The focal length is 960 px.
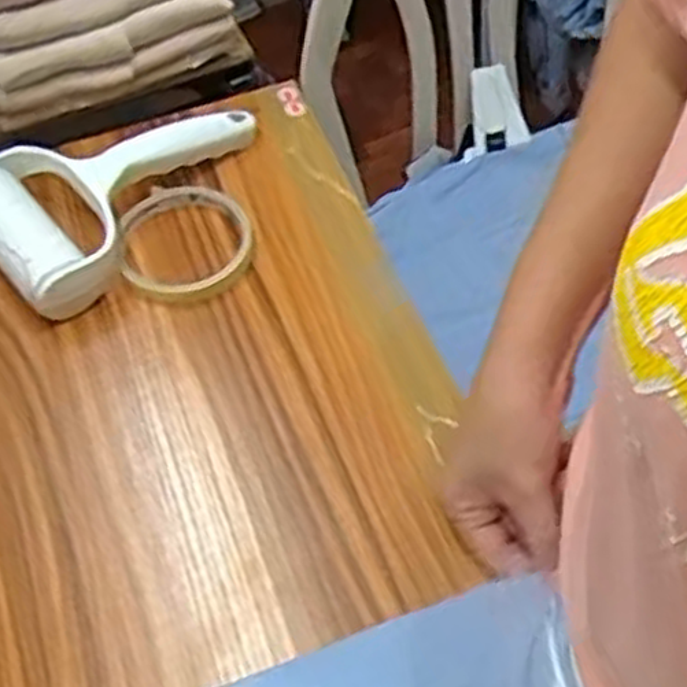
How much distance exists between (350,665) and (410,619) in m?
0.034

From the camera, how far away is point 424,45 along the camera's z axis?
1.084 meters

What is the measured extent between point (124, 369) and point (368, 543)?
180mm

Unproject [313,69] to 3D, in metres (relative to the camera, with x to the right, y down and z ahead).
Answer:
(-0.031, -0.289, 1.003)

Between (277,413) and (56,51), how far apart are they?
278 millimetres

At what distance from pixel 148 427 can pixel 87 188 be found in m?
0.164

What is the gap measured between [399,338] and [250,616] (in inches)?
7.16

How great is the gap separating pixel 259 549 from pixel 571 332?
0.192 m

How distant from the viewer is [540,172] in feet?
3.795

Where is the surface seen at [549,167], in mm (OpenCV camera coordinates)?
(253, -215, 1161)

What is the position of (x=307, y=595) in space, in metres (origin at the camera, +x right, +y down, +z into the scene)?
(-0.017, 0.126, 0.479)

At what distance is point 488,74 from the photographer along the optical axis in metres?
1.130

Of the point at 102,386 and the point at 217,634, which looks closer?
the point at 217,634

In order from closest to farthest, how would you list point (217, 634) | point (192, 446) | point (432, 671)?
point (432, 671), point (217, 634), point (192, 446)

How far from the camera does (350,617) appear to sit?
1.560ft

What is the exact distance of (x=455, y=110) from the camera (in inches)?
45.16

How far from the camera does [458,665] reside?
418mm

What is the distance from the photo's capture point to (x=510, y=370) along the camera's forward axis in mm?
445

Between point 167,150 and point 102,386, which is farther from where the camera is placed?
point 167,150

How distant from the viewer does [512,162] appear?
1.165 m

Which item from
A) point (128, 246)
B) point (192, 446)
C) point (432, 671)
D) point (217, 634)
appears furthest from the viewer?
point (128, 246)

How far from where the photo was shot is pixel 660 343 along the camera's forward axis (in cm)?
22.5
